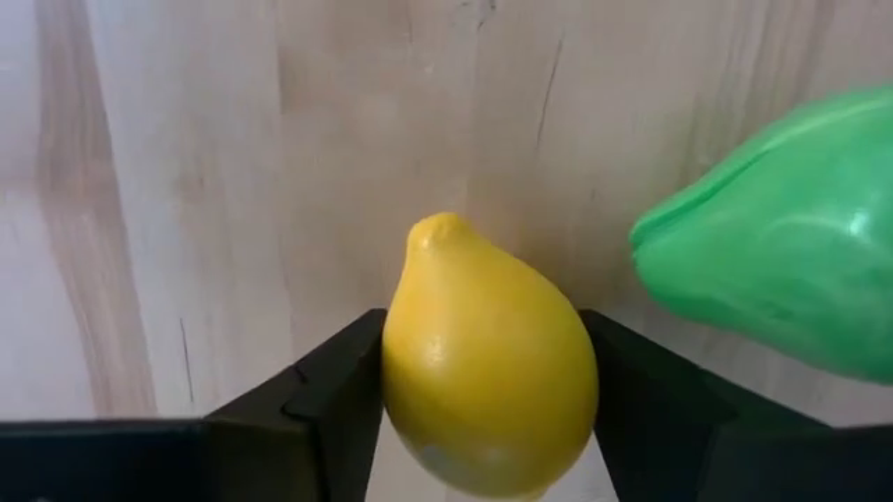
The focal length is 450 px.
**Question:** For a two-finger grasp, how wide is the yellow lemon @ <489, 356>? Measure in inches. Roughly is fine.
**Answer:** Around 2 inches, I'd say.

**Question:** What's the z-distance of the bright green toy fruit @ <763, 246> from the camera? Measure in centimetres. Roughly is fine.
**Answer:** About 7 centimetres.

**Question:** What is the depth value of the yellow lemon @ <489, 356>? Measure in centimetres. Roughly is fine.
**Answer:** Looks like 8 centimetres.

